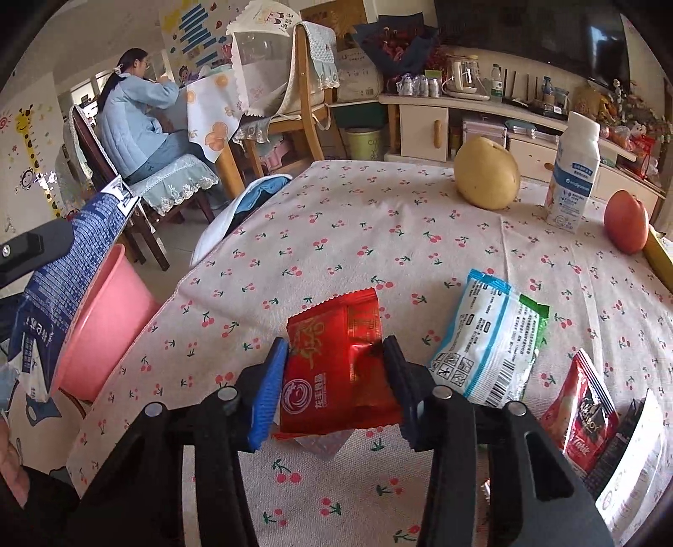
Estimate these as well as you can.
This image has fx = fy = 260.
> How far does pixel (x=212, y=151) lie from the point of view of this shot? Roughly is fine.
Pixel (x=212, y=151) sits about 1.05 m away.
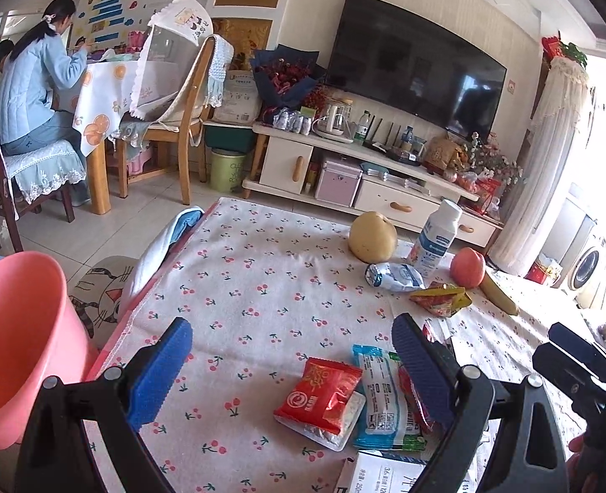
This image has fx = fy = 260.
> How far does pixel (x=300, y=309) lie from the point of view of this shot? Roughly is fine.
Pixel (x=300, y=309) sits about 0.30 m away.
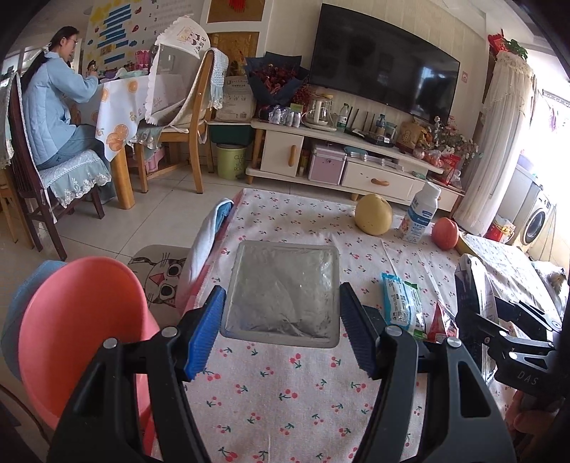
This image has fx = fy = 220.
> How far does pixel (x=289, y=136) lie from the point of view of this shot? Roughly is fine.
Pixel (x=289, y=136) sits about 1.28 m away.
